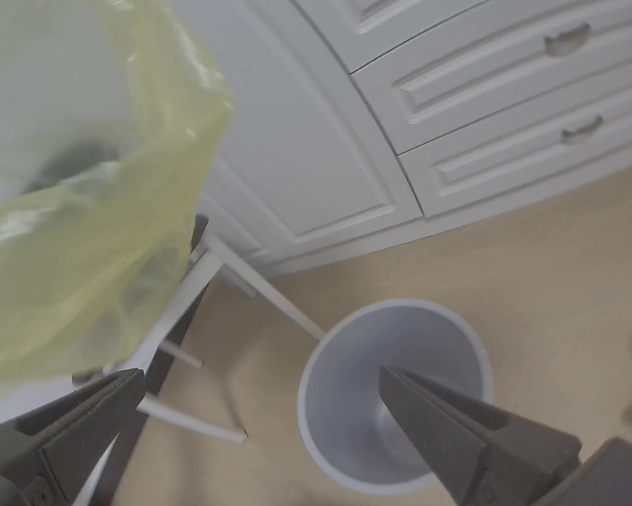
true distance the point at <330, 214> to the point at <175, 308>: 424 millimetres
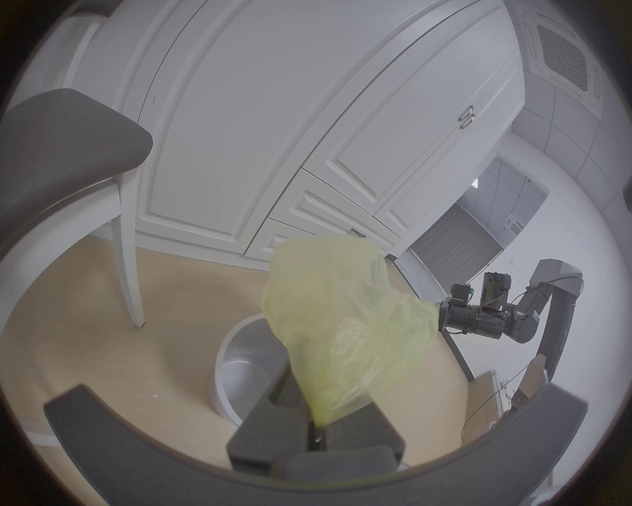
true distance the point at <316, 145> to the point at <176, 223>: 444 millimetres
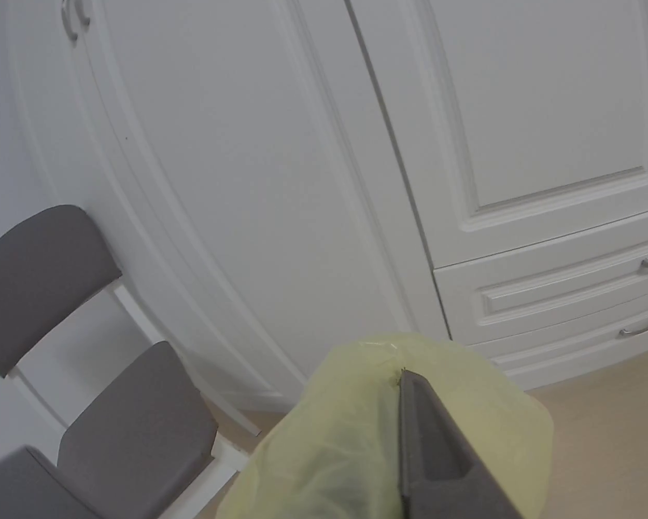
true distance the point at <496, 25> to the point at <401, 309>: 390 millimetres
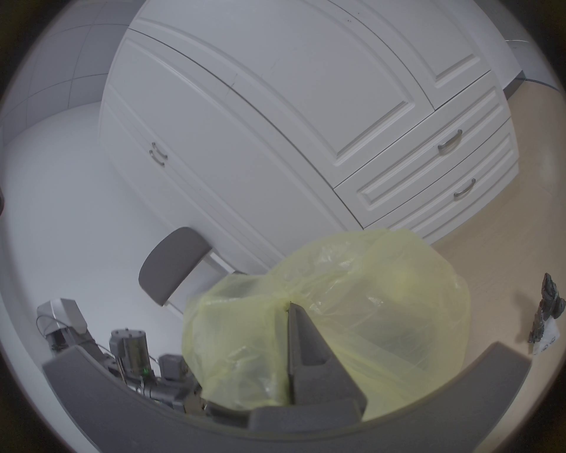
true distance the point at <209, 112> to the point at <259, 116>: 176 millimetres
